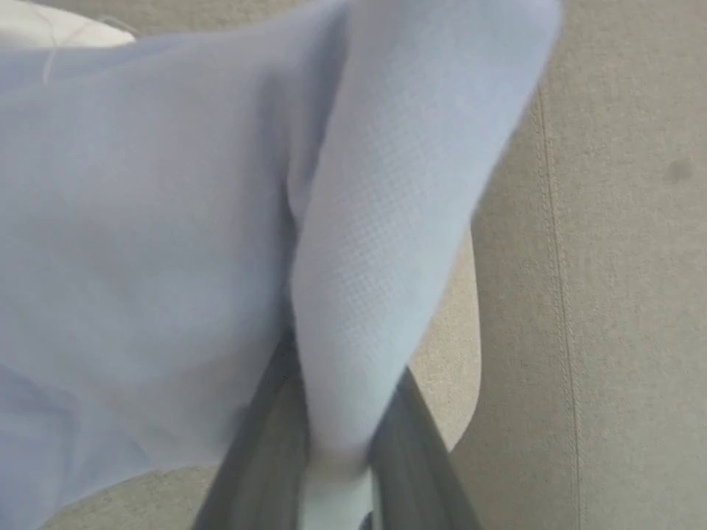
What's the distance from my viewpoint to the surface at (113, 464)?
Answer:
~13.4 cm
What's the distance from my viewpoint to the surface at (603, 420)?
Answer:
~30.8 cm
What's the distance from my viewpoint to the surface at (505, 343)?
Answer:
~27.1 cm
